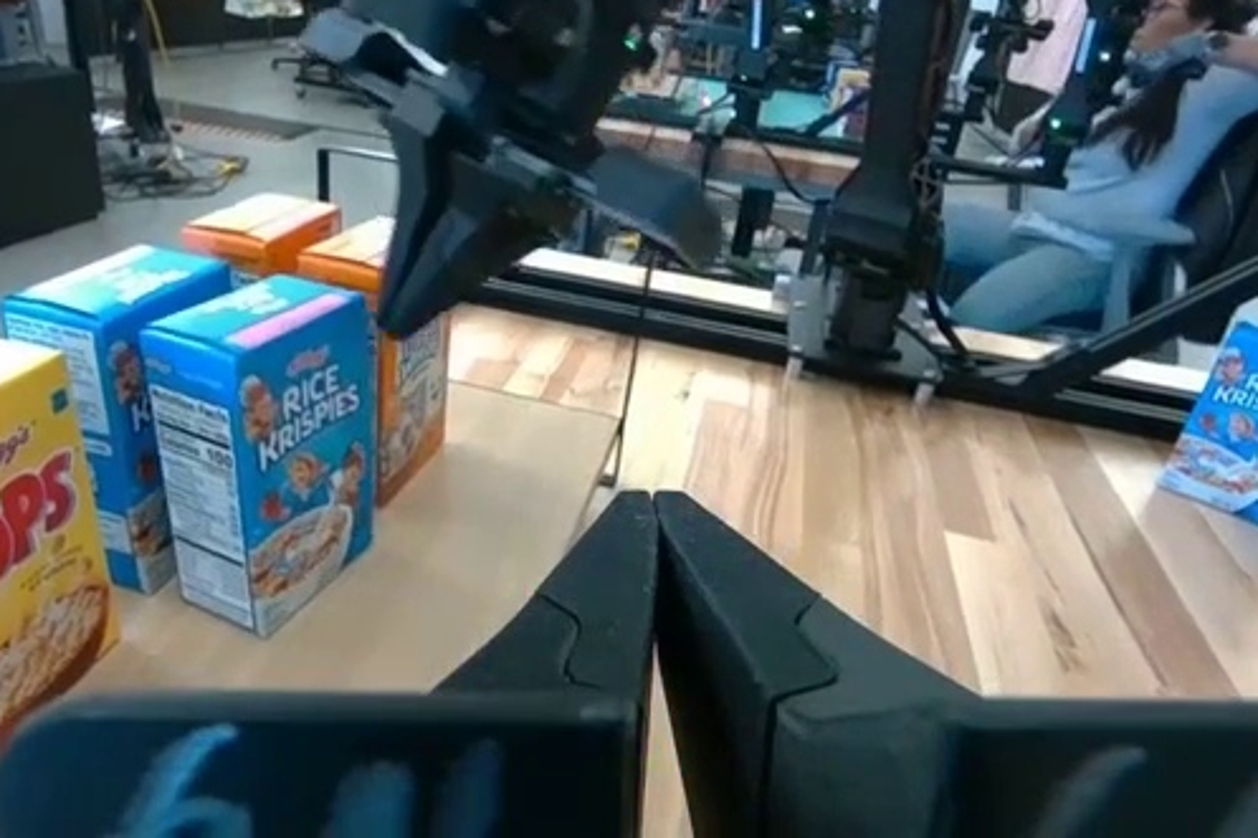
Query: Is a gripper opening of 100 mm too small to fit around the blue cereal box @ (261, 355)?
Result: no
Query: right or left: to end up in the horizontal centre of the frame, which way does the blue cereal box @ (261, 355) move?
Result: right
